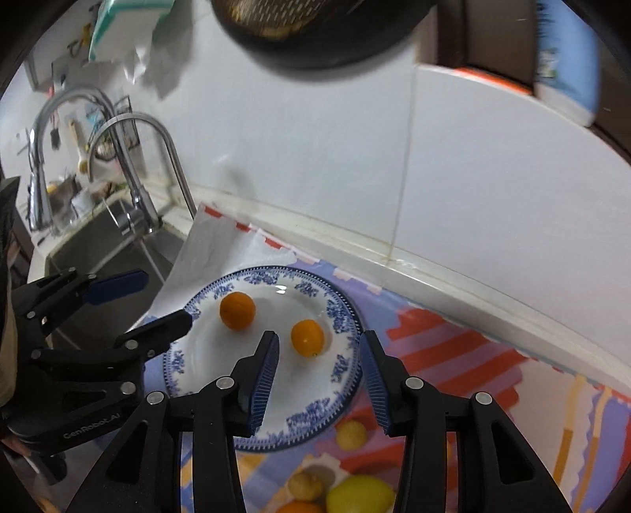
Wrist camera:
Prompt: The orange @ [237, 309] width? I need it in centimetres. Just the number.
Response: 3.9

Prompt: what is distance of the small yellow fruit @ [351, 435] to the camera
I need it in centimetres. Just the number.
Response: 16.2

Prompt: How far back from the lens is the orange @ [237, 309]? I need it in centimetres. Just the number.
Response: 23.7

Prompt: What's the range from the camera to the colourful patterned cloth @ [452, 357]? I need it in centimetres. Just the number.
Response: 21.9

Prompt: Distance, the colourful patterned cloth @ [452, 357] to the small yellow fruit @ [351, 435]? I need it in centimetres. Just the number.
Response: 13.5

